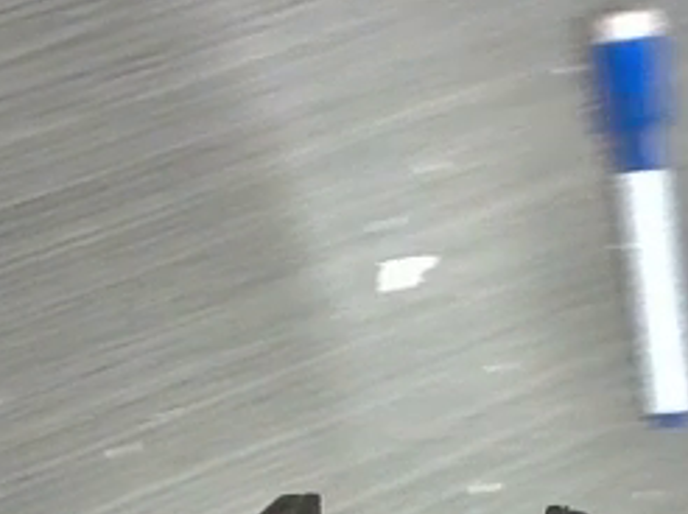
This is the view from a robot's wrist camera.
The blue pen cap at pixel (630, 46) — real length? No need to be exact.
0.04 metres
Would a 0.037 metres slot accommodate the blue pen cap at pixel (630, 46) widthwise? Return a boolean.
true
What distance separates the blue pen cap at pixel (630, 46) from the camera? No need to be exact.
0.27 metres
